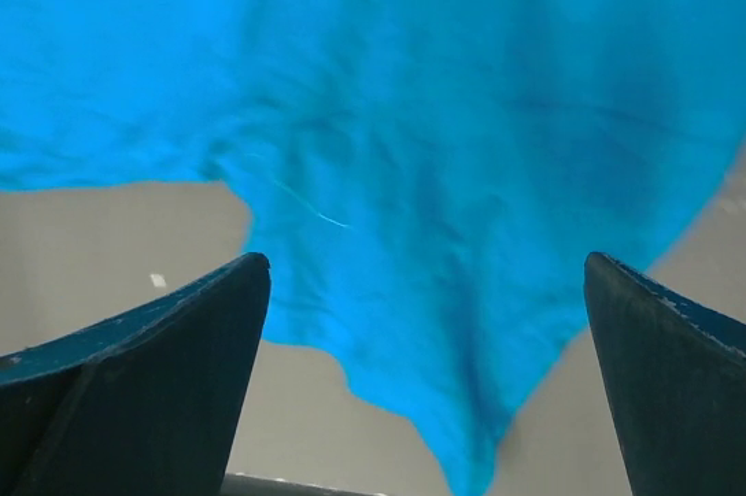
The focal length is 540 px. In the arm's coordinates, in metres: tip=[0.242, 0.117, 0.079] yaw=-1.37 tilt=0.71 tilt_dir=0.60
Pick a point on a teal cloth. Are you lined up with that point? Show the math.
Teal cloth: pixel (464, 73)
Where the gripper would land, going straight down: (480, 207)
Gap right in the picture ≈ -0.008 m
Gap up in the picture ≈ 0.051 m
Picture right, in the arm's axes = (cos(yaw), sin(yaw)) = (cos(-1.37), sin(-1.37)) = (0.199, -0.980)
Picture up, in the arm's axes = (-sin(yaw), cos(yaw)) = (0.980, 0.199)
Move = gap right · picture right + gap up · picture up = -0.008 · (0.199, -0.980) + 0.051 · (0.980, 0.199) = (0.048, 0.018) m
Goal = tip + move = (0.242, 0.117) + (0.048, 0.018) = (0.290, 0.135) m
Distance to move = √(0.048² + 0.018²) = 0.051 m
Lined up (within 0.02 m)? 0.051 ≥ 0.02, so no
